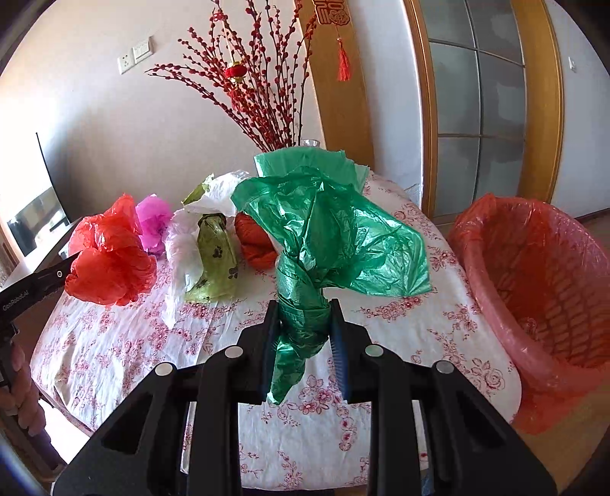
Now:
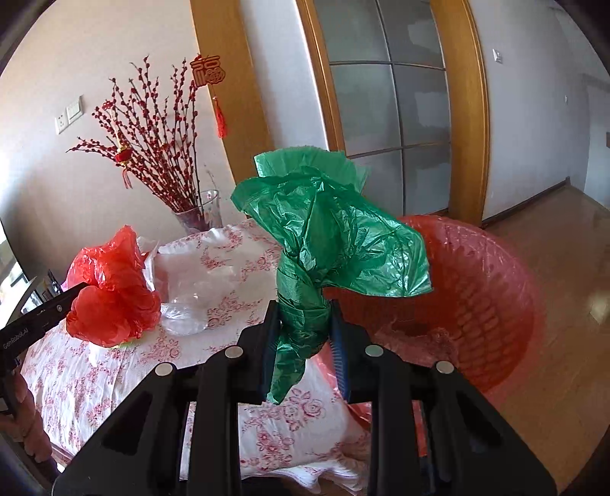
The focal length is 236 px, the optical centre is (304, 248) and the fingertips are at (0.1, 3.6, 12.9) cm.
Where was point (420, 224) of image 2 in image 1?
[528, 207]
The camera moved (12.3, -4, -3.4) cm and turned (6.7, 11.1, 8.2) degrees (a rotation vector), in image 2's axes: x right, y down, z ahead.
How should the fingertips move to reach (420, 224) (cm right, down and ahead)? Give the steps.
In image 1: (528, 207)
Lens distortion: too large to triangulate
Estimated depth ≈ 31.6 cm
Right of the camera ≈ 17.1 cm
Down from the camera ≈ -3.5 cm
From the fingertips = (right, down, depth) - fingertips = (17.1, -3.5, 31.6) - (0.1, 3.6, 12.9) = (17.0, -7.1, 18.7) cm
Is that point where the fingertips would close? no
